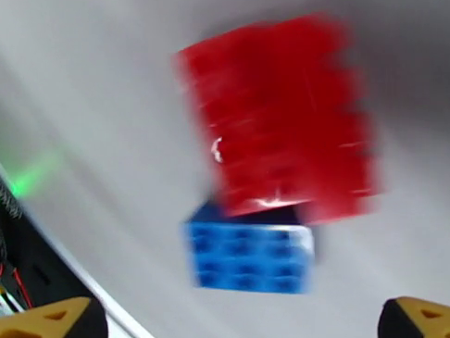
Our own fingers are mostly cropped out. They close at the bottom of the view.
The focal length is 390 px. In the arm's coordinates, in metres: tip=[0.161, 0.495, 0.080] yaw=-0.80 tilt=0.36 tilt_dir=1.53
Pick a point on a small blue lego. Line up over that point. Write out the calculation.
Small blue lego: pixel (260, 251)
Spot straight below the gripper: (290, 238)
Error right in the picture ≈ -0.011 m
Error up in the picture ≈ -0.007 m
Picture right, in the arm's axes = (cos(yaw), sin(yaw)) = (cos(-0.80), sin(-0.80)) = (0.697, -0.717)
Picture up, in the arm's axes = (-sin(yaw), cos(yaw)) = (0.717, 0.697)
Move = error right · picture right + error up · picture up = -0.011 · (0.697, -0.717) + (-0.007) · (0.717, 0.697) = (-0.013, 0.003) m
Target = tip + move = (0.161, 0.495) + (-0.013, 0.003) = (0.148, 0.498) m
Length of the move = √((-0.013)² + 0.003²) = 0.013 m
Lined up already (within 0.02 m)? 0.013 < 0.02, so yes
